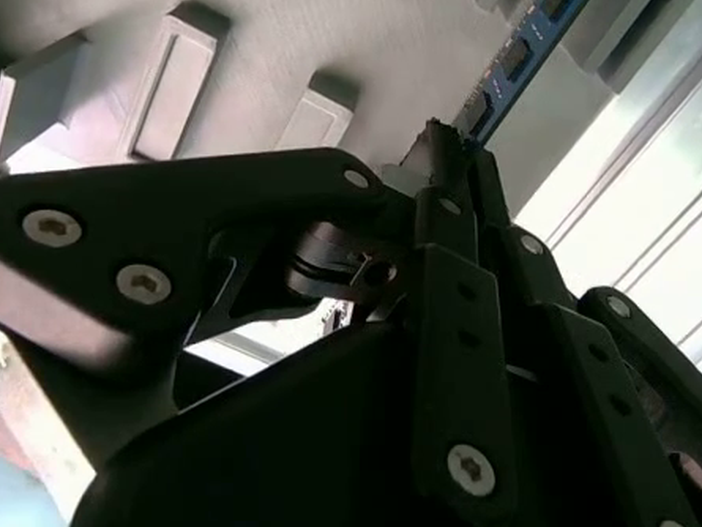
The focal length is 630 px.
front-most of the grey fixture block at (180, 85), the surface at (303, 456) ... The surface at (303, 456).
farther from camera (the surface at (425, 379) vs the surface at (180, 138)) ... The surface at (180, 138).
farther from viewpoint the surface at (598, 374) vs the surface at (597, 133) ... The surface at (597, 133).
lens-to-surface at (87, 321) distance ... 7.2 cm.
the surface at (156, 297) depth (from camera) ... 7.7 cm.
